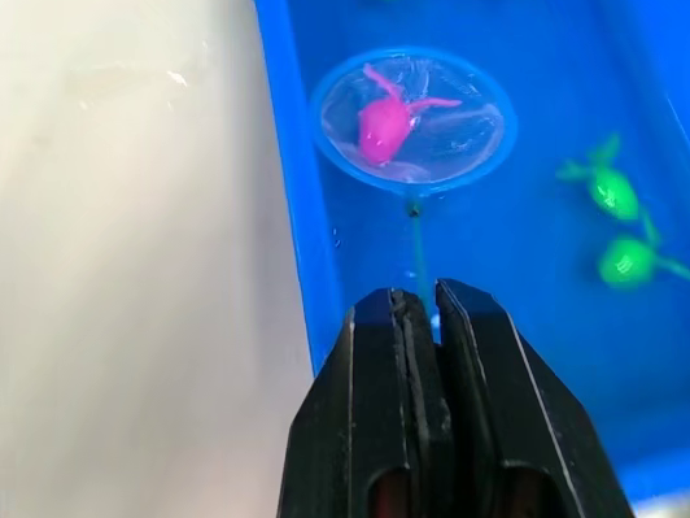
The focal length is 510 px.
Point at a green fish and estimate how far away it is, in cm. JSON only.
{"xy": [612, 192], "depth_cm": 19.8}
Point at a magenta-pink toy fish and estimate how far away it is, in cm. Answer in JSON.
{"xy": [387, 118], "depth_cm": 17.9}
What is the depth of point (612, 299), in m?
0.189
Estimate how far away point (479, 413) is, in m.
0.061
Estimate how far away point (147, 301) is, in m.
0.198
